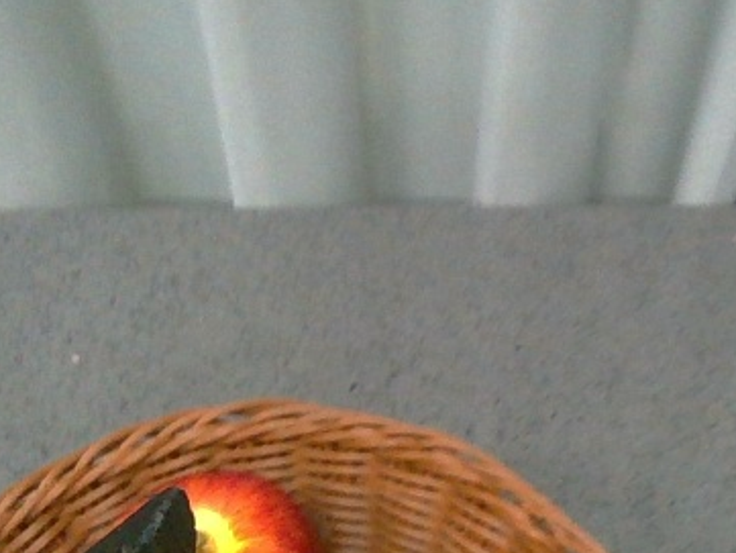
From the lens, the surface at column 565, row 551 is about 23.5 cm away.
The segment joining the surface at column 365, row 323 and the surface at column 716, row 182 has a length of 22.5 cm.
Given the surface at column 186, row 315 and the surface at column 588, row 505, the farther one from the lens is the surface at column 186, row 315.
